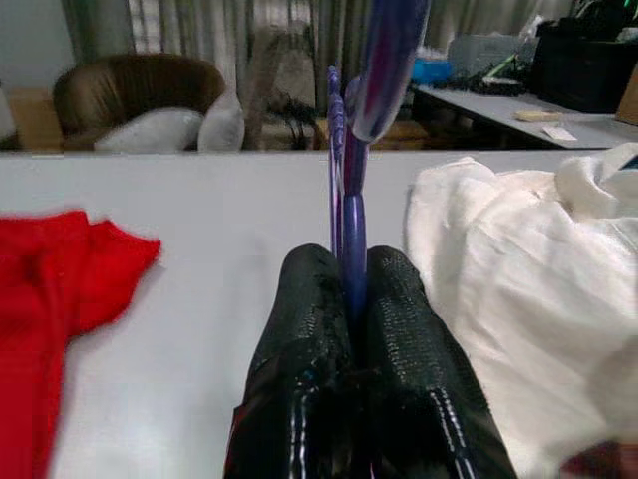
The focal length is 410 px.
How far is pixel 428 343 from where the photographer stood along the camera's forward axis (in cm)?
6.2

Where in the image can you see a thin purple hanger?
(350,231)

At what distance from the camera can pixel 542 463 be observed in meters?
0.222

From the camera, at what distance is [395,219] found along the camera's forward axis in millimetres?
502

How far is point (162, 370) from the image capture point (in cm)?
27.9

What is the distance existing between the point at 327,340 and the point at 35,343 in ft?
0.961

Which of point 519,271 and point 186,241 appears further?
point 186,241

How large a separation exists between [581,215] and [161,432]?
1.166ft

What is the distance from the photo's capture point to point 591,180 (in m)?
0.365

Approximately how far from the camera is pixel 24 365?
0.857 ft

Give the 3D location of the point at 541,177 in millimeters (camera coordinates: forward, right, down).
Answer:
(562, 311, -82)

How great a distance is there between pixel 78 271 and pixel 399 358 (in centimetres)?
36.4

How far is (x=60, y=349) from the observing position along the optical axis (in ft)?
0.896

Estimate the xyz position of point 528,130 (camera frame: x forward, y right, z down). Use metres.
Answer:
(0.909, 0.474, -0.237)

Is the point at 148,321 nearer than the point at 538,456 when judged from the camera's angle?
No

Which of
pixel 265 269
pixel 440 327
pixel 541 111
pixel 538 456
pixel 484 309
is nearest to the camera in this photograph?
pixel 440 327

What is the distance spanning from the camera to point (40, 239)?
370mm

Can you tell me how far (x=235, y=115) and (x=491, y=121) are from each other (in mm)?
749
